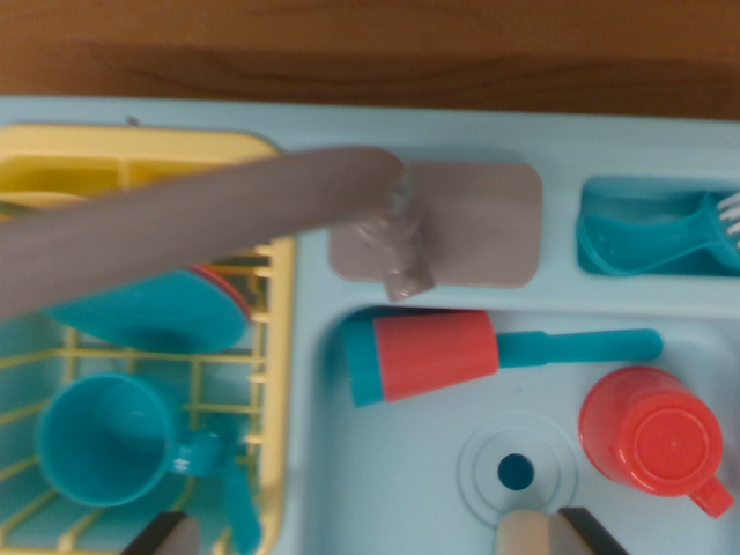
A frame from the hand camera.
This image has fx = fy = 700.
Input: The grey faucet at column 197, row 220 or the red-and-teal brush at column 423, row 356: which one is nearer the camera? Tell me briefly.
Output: Closer: the grey faucet
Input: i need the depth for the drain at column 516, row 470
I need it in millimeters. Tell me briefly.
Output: 356mm.
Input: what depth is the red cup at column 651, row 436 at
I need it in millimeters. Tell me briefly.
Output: Roughly 307mm.
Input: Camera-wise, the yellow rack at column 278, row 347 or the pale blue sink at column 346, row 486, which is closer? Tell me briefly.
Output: Pretty sure it's the yellow rack.
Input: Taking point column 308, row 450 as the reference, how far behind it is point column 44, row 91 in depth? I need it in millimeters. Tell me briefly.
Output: It's 108mm farther away.
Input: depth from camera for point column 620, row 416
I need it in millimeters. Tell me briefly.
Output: The camera is 314mm from point column 620, row 416.
